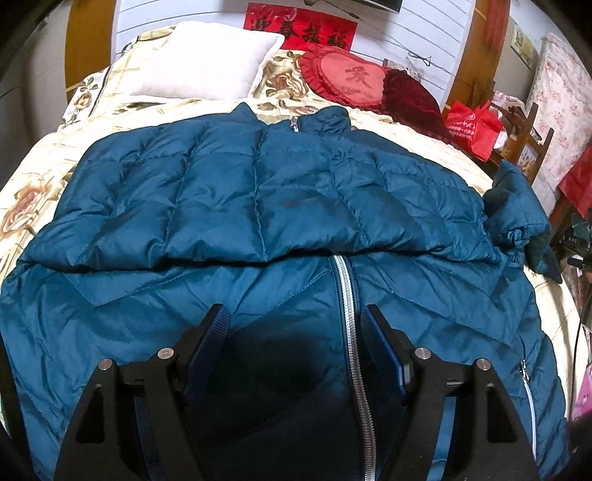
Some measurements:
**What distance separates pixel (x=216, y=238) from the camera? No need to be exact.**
123mm.

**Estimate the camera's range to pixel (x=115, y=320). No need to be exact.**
92mm.

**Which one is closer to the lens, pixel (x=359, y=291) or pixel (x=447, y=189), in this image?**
Pixel (x=359, y=291).

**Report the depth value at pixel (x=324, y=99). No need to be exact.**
783mm.

